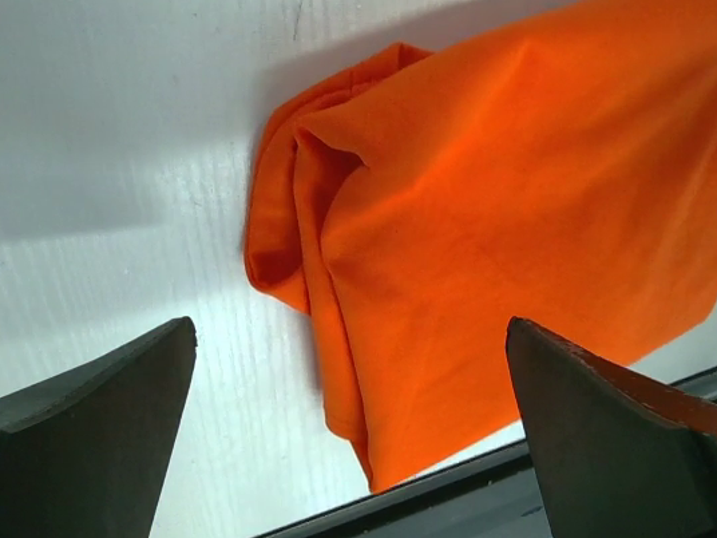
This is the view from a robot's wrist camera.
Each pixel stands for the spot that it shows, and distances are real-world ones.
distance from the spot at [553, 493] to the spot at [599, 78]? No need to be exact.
14 cm
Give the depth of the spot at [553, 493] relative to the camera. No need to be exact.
12 cm
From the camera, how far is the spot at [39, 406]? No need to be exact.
8 cm
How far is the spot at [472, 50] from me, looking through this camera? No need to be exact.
16 cm
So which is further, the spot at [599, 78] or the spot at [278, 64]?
The spot at [599, 78]
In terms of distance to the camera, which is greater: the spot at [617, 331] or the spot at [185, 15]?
The spot at [617, 331]
